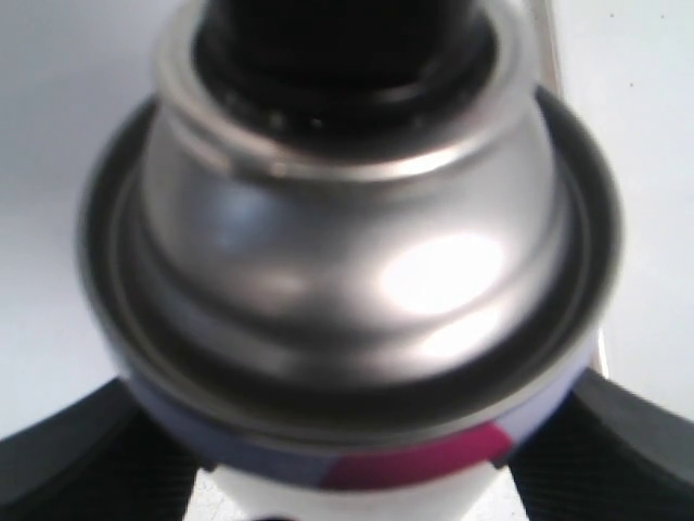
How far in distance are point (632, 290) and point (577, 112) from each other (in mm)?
85

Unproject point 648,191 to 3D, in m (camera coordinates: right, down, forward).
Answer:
(0.130, -0.020, 0.232)

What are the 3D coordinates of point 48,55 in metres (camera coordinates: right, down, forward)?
(-0.078, -0.048, 0.142)

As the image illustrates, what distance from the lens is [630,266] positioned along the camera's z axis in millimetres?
235

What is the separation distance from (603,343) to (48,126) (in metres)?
0.226

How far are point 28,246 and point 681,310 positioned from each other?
0.877ft

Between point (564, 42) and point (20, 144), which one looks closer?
point (20, 144)

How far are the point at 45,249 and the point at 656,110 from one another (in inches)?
9.19

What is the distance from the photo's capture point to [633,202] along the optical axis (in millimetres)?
229

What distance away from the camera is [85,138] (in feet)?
0.488

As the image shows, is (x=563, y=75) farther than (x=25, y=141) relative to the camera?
Yes

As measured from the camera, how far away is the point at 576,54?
20.5 centimetres

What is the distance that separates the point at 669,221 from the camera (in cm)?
24.0

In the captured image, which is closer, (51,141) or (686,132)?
(51,141)

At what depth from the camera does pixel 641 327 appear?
9.60 inches

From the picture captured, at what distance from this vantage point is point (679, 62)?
226mm

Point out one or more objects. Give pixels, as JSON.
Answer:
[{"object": "black nozzle", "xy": [347, 45]}]

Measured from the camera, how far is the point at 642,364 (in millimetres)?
248
